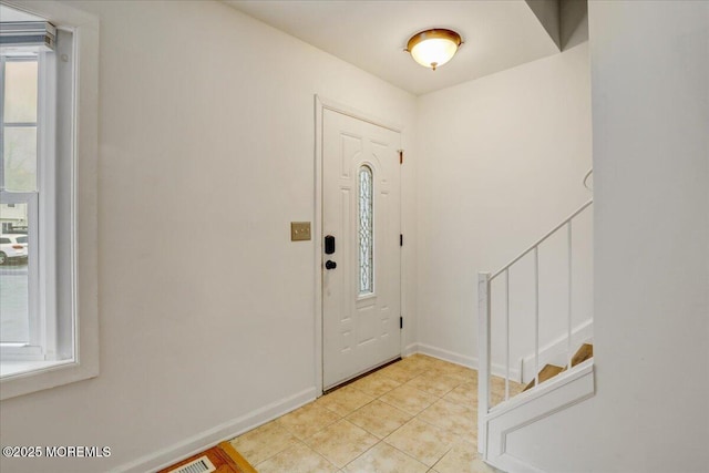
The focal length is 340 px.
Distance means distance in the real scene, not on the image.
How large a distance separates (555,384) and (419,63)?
2303 mm

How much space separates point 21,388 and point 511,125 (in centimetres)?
331

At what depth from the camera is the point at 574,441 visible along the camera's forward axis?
4.94 feet

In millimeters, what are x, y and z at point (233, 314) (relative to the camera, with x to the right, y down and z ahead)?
(-719, 459, 2016)

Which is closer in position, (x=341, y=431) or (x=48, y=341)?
(x=48, y=341)

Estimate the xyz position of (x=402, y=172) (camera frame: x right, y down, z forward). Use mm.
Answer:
(453, -604, 3201)

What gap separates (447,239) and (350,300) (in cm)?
110

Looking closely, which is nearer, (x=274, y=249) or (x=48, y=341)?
(x=48, y=341)

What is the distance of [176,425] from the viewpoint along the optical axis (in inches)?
70.2

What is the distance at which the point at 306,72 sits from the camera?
2.39m

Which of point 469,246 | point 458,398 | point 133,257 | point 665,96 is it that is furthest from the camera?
point 469,246

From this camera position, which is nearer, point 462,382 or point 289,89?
point 289,89

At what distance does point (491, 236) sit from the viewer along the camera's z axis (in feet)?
9.43

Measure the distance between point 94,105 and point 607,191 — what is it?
2.27 meters

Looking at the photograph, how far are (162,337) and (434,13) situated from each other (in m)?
2.39

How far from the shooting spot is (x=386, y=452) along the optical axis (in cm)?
188

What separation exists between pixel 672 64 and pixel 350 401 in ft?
8.15

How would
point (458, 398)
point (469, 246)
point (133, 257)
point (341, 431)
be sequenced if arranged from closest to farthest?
point (133, 257) → point (341, 431) → point (458, 398) → point (469, 246)

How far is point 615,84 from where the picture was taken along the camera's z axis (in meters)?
1.43

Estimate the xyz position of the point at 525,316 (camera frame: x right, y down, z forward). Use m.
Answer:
(1.36, 0.63, 2.70)

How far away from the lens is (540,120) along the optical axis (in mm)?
2604

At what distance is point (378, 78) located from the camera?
9.59ft

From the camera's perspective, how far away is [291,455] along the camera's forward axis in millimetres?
1846
